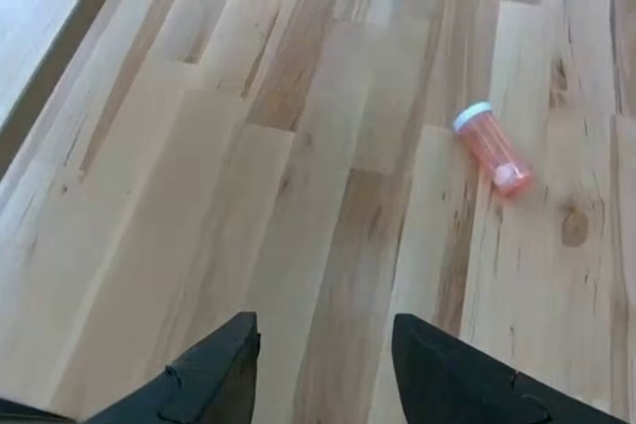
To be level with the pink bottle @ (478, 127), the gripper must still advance 21.9 cm.
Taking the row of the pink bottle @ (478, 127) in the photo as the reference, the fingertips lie below it.
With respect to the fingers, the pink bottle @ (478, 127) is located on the right.
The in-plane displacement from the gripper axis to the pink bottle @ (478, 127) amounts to 11.4 cm right and 3.3 cm up.
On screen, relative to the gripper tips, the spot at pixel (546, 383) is lower.
